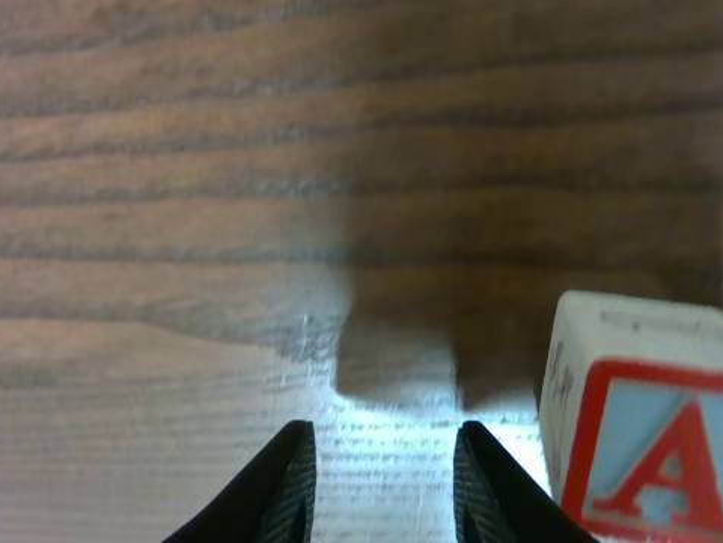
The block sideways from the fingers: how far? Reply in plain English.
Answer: Close to 4.3 centimetres right.
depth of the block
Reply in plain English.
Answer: Estimated at 6.7 centimetres.
